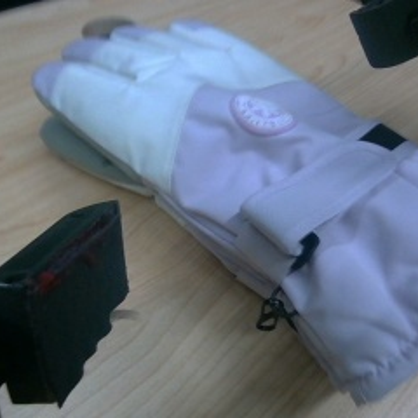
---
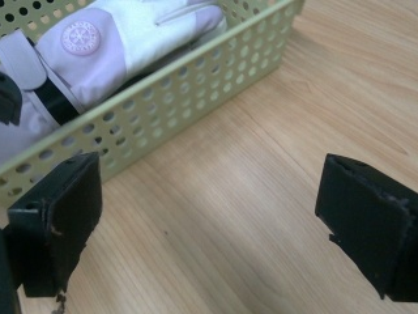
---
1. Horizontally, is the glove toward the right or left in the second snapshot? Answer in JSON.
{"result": "left"}
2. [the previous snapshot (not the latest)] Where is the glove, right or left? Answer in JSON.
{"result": "right"}
